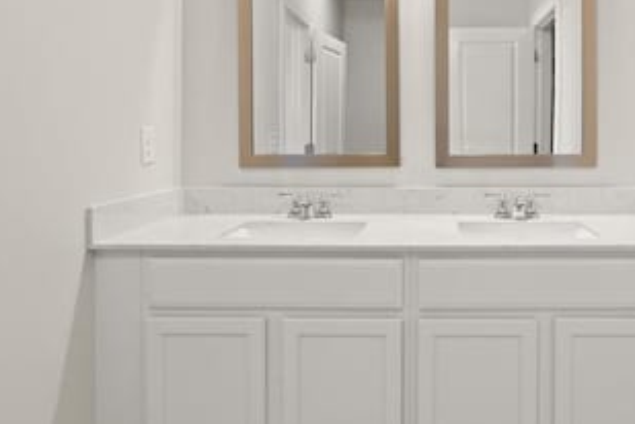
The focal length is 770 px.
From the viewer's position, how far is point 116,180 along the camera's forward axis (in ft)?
7.54

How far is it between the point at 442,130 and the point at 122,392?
129 centimetres

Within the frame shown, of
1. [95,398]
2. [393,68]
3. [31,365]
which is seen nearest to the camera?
[31,365]

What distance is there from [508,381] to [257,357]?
0.67 meters

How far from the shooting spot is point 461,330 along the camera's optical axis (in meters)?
2.06

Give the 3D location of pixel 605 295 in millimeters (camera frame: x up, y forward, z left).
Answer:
(-223, 1996, -766)

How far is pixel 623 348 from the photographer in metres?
2.00

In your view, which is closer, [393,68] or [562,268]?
[562,268]

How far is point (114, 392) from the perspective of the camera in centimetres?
221

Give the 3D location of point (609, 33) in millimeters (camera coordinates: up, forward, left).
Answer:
(617, 2532, -1015)

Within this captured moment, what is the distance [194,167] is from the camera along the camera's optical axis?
279 centimetres

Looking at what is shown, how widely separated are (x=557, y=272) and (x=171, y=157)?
138 centimetres

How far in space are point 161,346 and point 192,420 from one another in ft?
0.70

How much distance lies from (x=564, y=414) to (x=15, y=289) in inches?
54.0

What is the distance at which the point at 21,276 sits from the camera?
180cm

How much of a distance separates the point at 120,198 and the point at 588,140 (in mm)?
1535

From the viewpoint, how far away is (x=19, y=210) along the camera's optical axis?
5.81ft

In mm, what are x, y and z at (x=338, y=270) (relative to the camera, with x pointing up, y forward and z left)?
(-153, 2090, -60)

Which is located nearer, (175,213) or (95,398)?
(95,398)

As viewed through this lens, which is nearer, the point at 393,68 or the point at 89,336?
the point at 89,336

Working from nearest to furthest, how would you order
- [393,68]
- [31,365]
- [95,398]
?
[31,365]
[95,398]
[393,68]

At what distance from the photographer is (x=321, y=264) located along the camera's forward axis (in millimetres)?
2096

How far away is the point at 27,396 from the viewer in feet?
6.09
